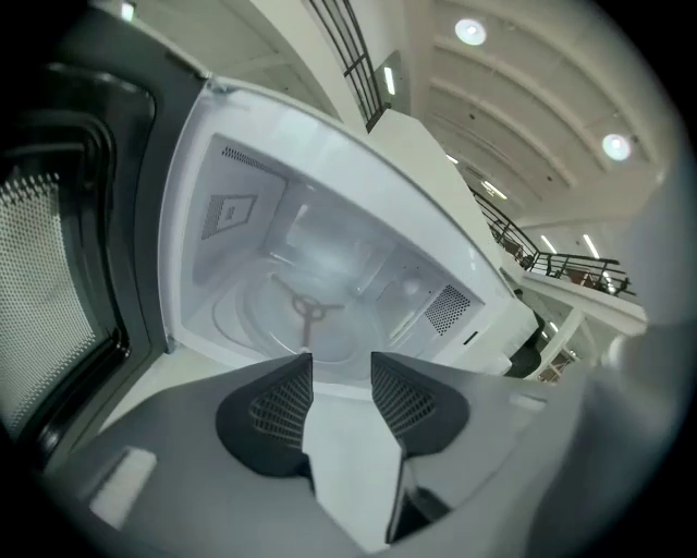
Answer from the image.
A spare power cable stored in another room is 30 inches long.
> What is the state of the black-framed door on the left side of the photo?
Swung open
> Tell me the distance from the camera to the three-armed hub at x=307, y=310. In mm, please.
278 mm
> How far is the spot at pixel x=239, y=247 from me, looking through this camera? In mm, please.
258 mm
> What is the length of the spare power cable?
30 inches
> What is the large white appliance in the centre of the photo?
A microwave oven
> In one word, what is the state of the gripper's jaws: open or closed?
Open
